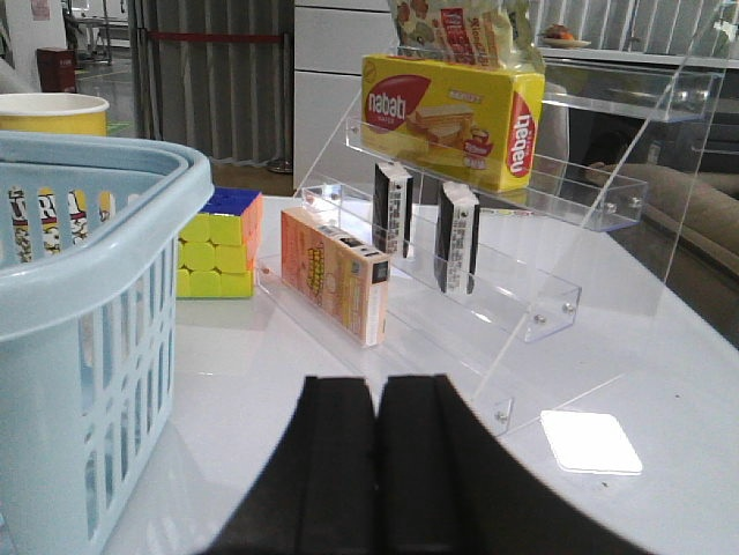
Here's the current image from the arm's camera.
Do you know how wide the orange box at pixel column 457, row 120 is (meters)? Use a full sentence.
Measured across, the orange box at pixel column 457, row 120 comes to 0.091 meters.

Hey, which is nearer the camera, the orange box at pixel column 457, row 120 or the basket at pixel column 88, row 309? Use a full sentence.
For the orange box at pixel column 457, row 120 versus the basket at pixel column 88, row 309, closer to the camera is the basket.

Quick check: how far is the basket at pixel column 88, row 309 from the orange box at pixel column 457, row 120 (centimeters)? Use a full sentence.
The vector from the basket at pixel column 88, row 309 to the orange box at pixel column 457, row 120 has a length of 35.6 centimeters.

